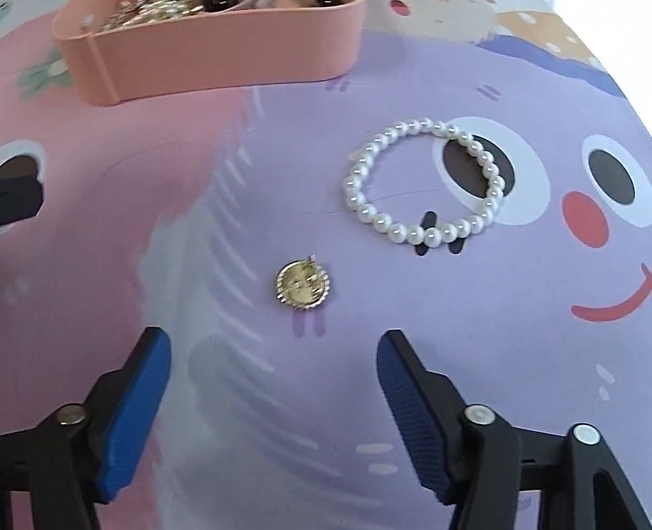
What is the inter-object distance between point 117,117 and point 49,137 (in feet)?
0.145

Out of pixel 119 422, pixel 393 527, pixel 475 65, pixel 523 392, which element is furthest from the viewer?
pixel 475 65

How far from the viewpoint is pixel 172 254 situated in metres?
0.150

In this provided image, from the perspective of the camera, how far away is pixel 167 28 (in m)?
0.150

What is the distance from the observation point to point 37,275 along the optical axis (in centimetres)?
14.0

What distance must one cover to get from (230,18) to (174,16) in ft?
0.233

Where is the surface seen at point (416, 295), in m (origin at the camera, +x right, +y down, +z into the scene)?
(0.036, 0.012, 0.151)

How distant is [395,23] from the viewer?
0.764 ft

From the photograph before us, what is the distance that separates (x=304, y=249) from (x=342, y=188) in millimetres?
34

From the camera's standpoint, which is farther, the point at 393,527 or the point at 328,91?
the point at 328,91

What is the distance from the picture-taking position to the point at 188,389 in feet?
0.423

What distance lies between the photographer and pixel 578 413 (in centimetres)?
13.4

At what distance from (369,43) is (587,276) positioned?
0.185 m

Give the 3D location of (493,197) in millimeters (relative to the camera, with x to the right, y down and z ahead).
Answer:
(78, -30, 168)

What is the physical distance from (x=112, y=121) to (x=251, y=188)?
0.310ft

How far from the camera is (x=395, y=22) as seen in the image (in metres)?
0.234

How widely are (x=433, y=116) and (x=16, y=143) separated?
24.2cm

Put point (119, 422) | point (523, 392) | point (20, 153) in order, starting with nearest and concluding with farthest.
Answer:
point (119, 422) → point (523, 392) → point (20, 153)

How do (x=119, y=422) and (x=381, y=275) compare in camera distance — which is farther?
(x=381, y=275)

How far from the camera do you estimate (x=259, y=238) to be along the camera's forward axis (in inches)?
6.15

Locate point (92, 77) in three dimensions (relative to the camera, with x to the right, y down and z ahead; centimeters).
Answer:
(-12.3, -10.1, 16.6)

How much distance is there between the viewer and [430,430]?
7.9 centimetres

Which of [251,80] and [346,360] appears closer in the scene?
[346,360]
